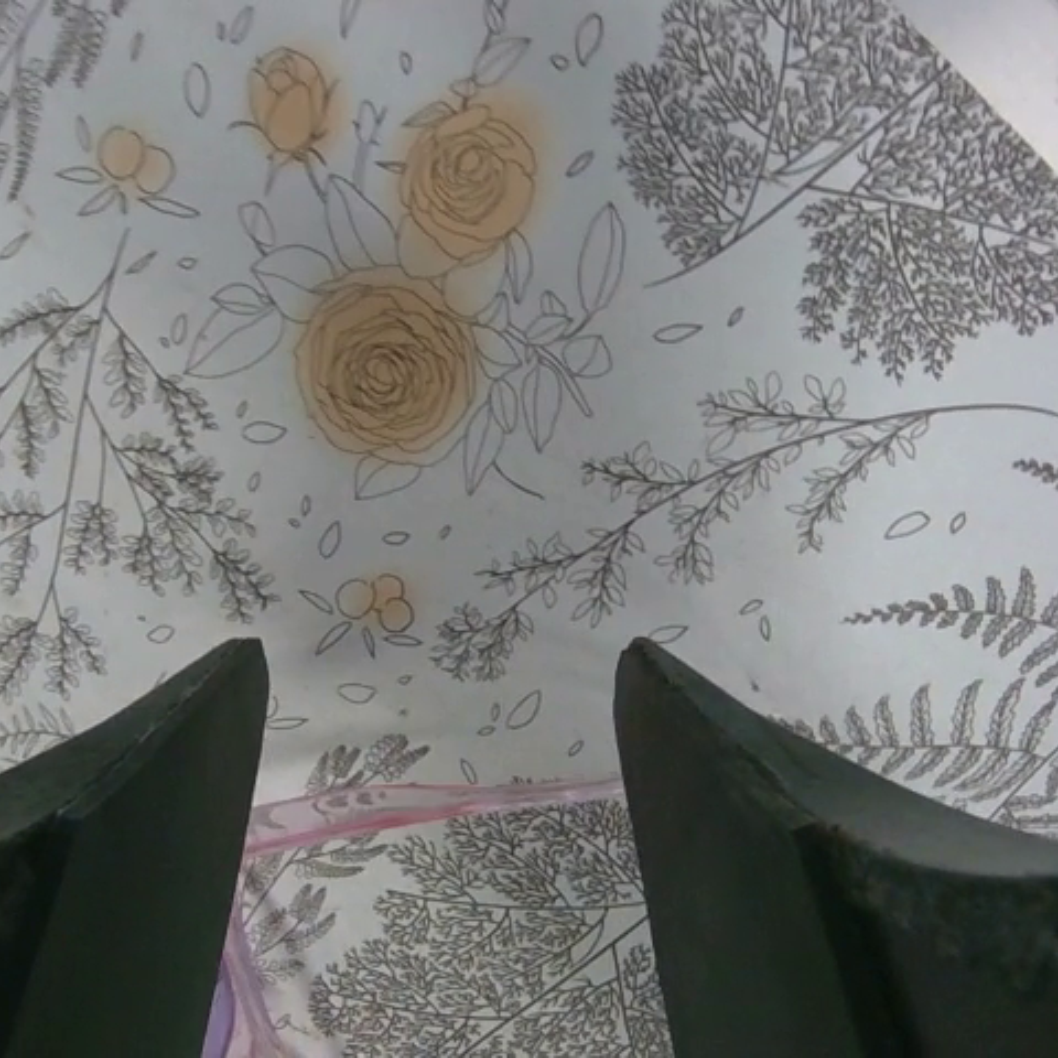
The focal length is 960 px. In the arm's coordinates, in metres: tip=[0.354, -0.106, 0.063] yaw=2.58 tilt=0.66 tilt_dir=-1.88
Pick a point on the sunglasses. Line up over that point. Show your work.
Sunglasses: at (446, 803)
Where the gripper would land: (494, 560)
Error right in the picture ≈ -0.011 m
Error up in the picture ≈ -0.059 m
Picture right, in the arm's axes = (cos(yaw), sin(yaw)) = (cos(2.58), sin(2.58)) = (-0.846, 0.533)
Picture up, in the arm's axes = (-sin(yaw), cos(yaw)) = (-0.533, -0.846)
Move = error right × picture right + error up × picture up = -0.011 × (-0.846, 0.533) + (-0.059) × (-0.533, -0.846) = (0.041, 0.044) m
Target = tip + move = (0.354, -0.106) + (0.041, 0.044) = (0.395, -0.062) m
Length of the move = √(0.041² + 0.044²) = 0.060 m
Lined up before moving (within 0.02 m)? 0.060 ≥ 0.02, so no
